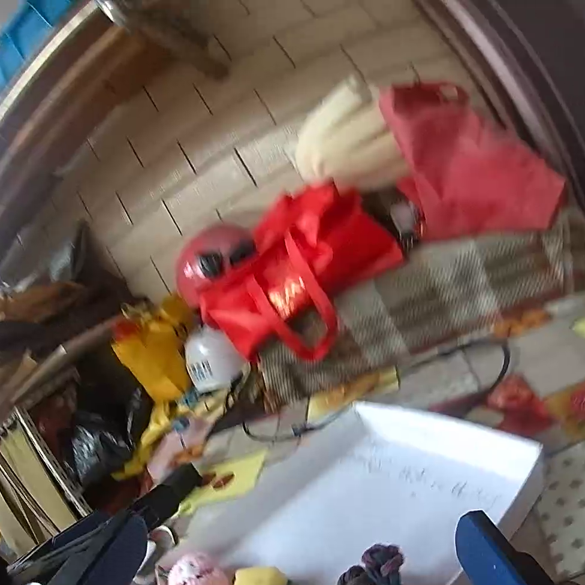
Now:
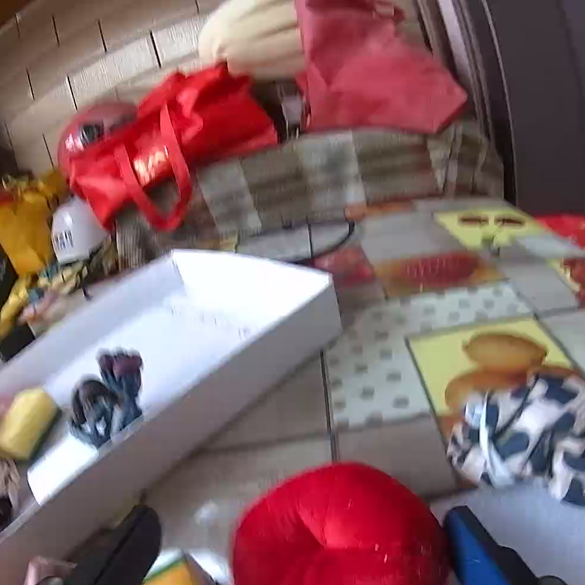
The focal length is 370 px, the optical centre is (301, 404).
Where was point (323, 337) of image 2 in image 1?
[535, 497]
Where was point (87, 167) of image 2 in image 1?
[217, 299]
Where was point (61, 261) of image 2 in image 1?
[200, 389]
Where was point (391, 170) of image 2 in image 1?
[516, 274]
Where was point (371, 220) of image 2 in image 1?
[519, 340]
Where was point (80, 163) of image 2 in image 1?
[209, 296]
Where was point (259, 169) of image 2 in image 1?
[395, 292]
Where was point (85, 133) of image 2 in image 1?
[204, 262]
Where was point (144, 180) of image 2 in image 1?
[283, 312]
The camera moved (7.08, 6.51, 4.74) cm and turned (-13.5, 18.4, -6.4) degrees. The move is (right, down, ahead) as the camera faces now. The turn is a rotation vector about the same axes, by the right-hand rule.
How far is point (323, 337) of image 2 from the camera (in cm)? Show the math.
In image 1: (535, 497)
Lens distortion: too large to triangulate
Depth ≈ 23.5 cm
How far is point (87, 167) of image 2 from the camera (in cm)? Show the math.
In image 1: (217, 299)
Lens distortion: too large to triangulate
Depth ≈ 51.6 cm
